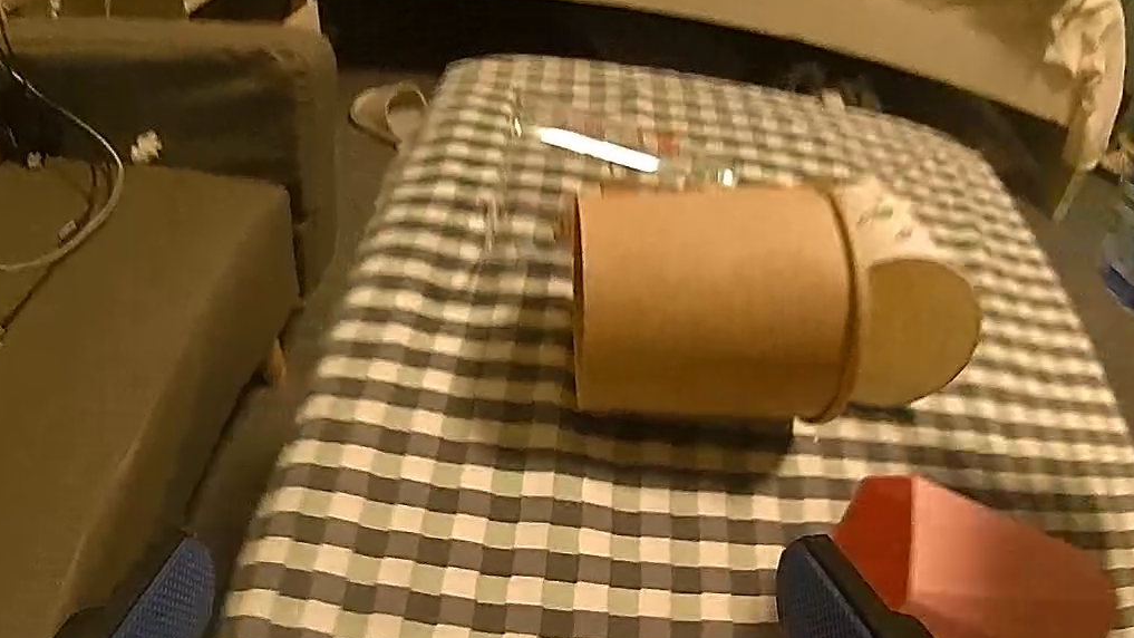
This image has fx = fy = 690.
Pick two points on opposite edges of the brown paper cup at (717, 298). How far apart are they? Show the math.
True size ≈ 7.3 cm
Edge pixels: (717, 190), (717, 417)
Size in pixels = 417 - 190 = 227 px
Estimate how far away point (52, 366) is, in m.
0.51
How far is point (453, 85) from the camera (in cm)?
40.7
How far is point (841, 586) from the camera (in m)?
0.09
